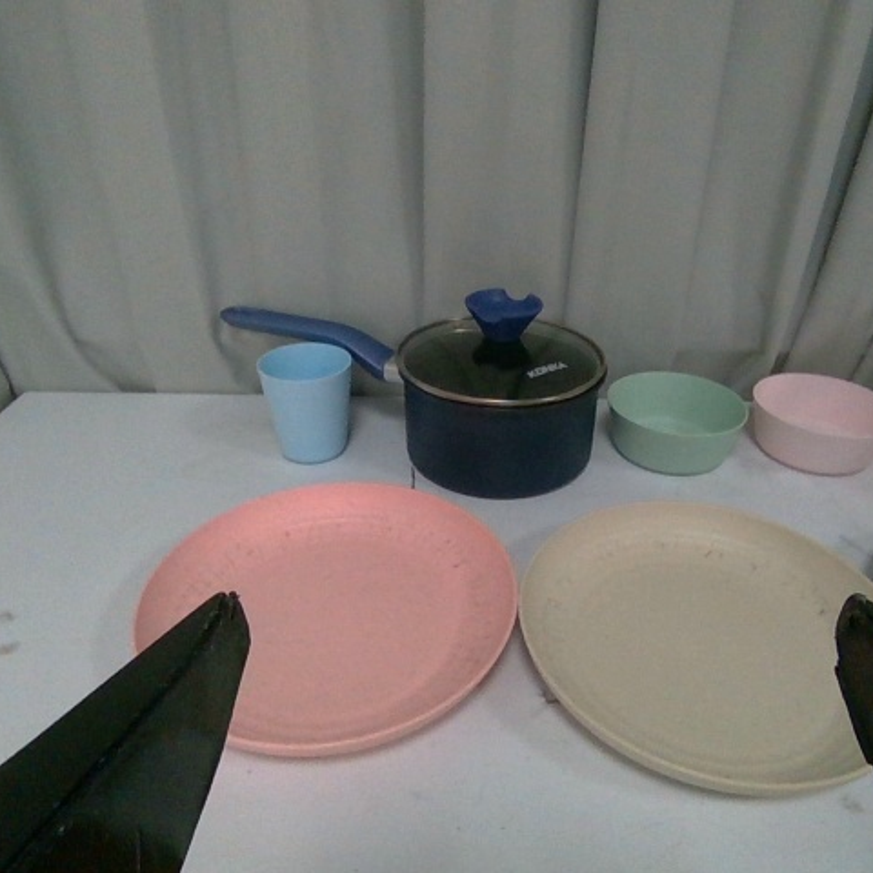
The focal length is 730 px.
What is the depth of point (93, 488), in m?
0.582
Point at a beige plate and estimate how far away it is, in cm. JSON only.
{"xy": [681, 619], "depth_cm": 45.5}
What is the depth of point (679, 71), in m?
0.536
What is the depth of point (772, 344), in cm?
67.7
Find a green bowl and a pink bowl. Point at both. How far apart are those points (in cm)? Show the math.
Green bowl: pixel (664, 437), depth ≈ 58.6 cm
Pink bowl: pixel (813, 404), depth ≈ 68.0 cm
Difference across the image ≈ 17.1 cm
Depth difference = 68.0 − 58.6 = 9.4 cm
Distance = √(difference across the image² + depth difference²) = √(17.1² + 9.4²) = 19.5 cm
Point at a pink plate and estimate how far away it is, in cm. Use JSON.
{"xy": [377, 592], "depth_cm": 48.5}
